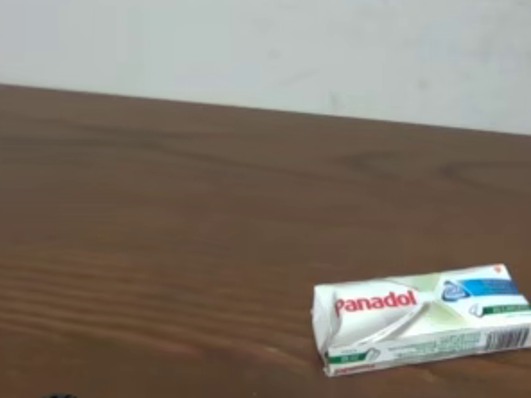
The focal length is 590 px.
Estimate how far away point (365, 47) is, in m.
0.571
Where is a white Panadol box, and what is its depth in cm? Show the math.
Position in the image: (404, 320)
Edge pixels: (314, 332), (528, 301)
Size in pixels = √((528 - 314)² + (332 - 301)²) = 216 px
Actual size ≈ 12.3 cm
Distance = focal length · actual size / size in pixels = 590 · 12.3 / 216 = 33.6 cm
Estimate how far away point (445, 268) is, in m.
0.407
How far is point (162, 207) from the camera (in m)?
0.449
